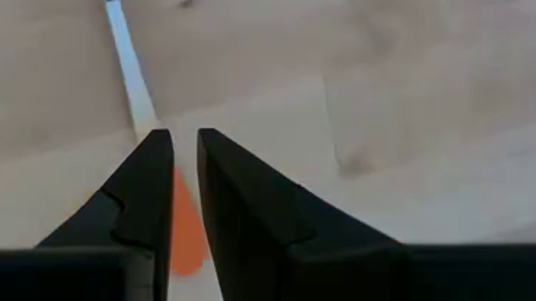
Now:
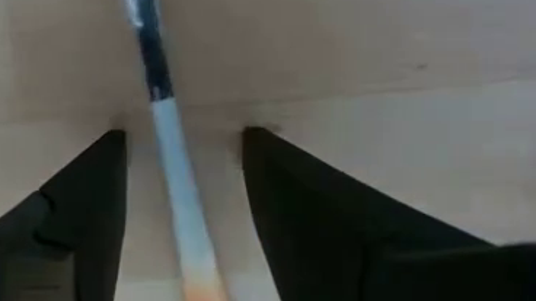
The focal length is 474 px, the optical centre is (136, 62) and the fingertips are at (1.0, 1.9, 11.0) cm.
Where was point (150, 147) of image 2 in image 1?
[106, 30]
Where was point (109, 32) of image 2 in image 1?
out of view
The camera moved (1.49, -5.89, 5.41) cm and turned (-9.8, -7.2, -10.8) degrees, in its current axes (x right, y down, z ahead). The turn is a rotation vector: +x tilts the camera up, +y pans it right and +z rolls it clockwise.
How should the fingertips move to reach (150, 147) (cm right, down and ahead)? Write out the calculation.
Match in image 1: (106, 30)
Lens distortion: small
With the camera's turn undone = (106, 30) rotated by (9.8, 7.2, 10.8) degrees = (180, -52)
Disparity in y = -52 − 147 = -199 px
Pixels from centre = -52 − 62 = -114 px
Depth = (focal length × move down − pixels from centre × move ahead) ÷ disparity = (474 × (-5.89) − (-114) × 5.41) ÷ (-199) = (-2791.86 − (-616.74)) ÷ (-199) = -2175.12 ÷ (-199) = 10.9 cm
Right of the camera = (x − centre x) × depth ÷ focal length = (150 − 136) × 10.9 ÷ 474 = 0.3 cm
Down from the camera = (y − centre y) × depth ÷ focal length = (147 − 62) × 10.9 ÷ 474 = 2.0 cm
Offset = (right, down, depth) − fingertips = (0.3, 2.0, 10.9) − (1.0, 1.9, 11.0) = (-0.7, 0.1, -0.1) cm
If I closed now, would that point be between the fingertips? yes
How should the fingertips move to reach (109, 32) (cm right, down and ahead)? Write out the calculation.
Match in image 1: out of view, so can't triangulate
Depth ≈ 9.9 cm
Right of the camera = (x − centre x) × depth ÷ focal length = (109 − 136) × 9.9 ÷ 474 = -0.6 cm
Down from the camera = (y − centre y) × depth ÷ focal length = (32 − 62) × 9.9 ÷ 474 = -0.6 cm
Offset = (right, down, depth) − fingertips = (-0.6, -0.6, 9.9) − (1.0, 1.9, 11.0) = (-1.6, -2.5, -1.1) cm
If I closed now, would that point be between the fingertips? no
